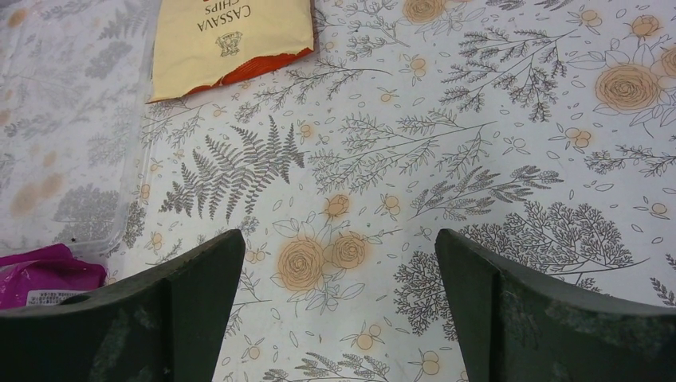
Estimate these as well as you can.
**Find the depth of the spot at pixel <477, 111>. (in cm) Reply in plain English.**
Close to 28 cm.

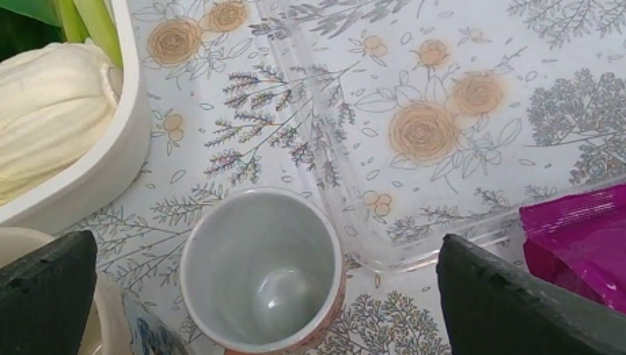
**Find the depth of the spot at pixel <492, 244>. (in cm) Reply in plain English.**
Close to 32 cm.

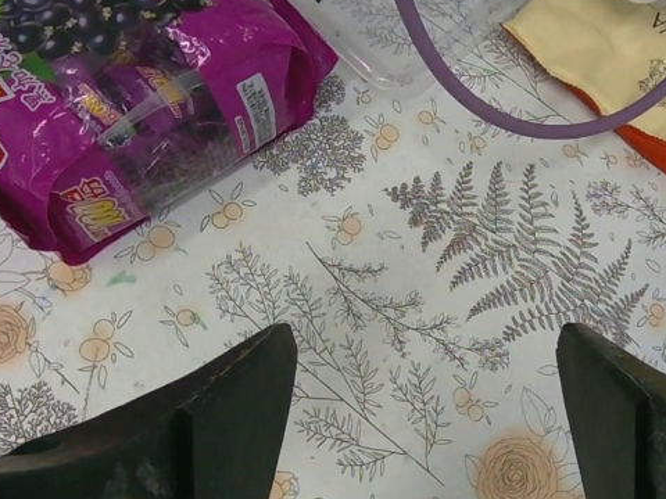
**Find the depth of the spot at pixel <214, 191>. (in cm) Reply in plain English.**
Close to 32 cm.

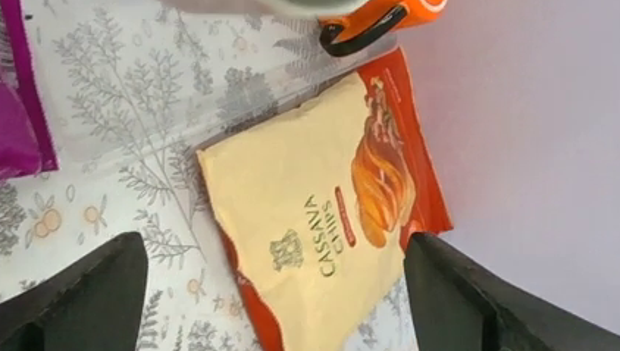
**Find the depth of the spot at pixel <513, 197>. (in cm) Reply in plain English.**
Close to 60 cm.

